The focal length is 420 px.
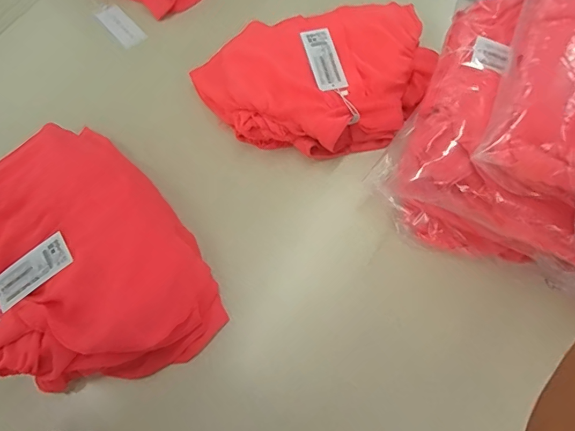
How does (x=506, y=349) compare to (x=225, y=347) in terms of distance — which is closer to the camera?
(x=506, y=349)

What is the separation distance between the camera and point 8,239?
1.828 ft

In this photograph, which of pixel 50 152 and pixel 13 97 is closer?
pixel 50 152

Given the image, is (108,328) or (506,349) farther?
(506,349)

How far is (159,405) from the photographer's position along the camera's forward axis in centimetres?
73.8

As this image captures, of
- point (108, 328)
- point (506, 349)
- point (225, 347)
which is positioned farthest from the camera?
point (225, 347)

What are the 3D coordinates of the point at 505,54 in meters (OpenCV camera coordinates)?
(0.284, -0.211, 0.550)

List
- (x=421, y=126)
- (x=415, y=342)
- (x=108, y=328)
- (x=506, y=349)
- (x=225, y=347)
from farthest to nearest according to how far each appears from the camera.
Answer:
(x=225, y=347) → (x=415, y=342) → (x=506, y=349) → (x=421, y=126) → (x=108, y=328)

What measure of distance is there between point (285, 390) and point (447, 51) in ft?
2.02

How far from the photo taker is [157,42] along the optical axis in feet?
2.65

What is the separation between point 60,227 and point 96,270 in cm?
8.2

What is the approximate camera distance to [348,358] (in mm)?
735

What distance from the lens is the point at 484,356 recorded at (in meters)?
0.65

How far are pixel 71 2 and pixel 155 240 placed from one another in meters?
0.58

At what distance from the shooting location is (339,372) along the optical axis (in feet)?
2.41

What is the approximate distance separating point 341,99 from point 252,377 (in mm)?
517

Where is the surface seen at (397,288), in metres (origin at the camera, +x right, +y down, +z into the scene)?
(0.193, 0.128, 0.736)

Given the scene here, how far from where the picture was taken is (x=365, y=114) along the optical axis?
674 mm

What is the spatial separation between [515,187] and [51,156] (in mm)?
623

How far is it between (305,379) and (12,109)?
0.76 metres

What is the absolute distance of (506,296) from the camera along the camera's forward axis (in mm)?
659

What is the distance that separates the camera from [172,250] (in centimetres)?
57.8

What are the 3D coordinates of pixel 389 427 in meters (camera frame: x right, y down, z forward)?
(0.162, 0.338, 0.668)
